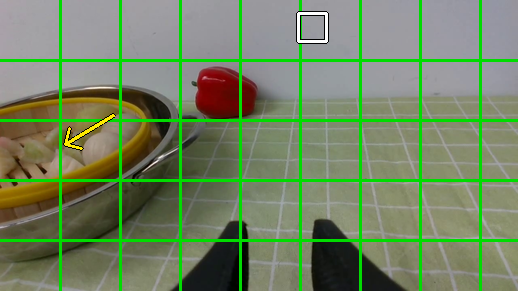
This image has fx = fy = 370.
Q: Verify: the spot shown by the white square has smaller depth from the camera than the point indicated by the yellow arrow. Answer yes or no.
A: no
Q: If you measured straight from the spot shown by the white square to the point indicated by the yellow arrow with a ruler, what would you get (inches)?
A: approx. 13.7 inches
